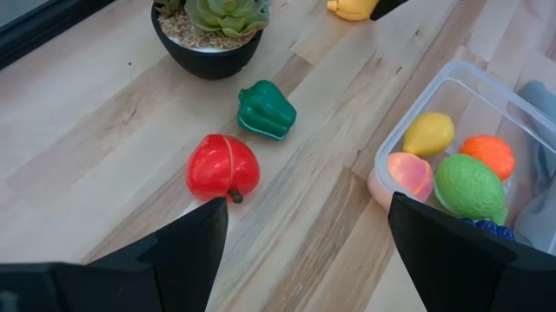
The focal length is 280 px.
Is the dark green pepper small enough across to fit a 1.1 inches opening?
Answer: no
Guess how far the dark green pepper is from the lens. (in inches) Tell me briefly.
Answer: Roughly 10.0 inches from the viewpoint.
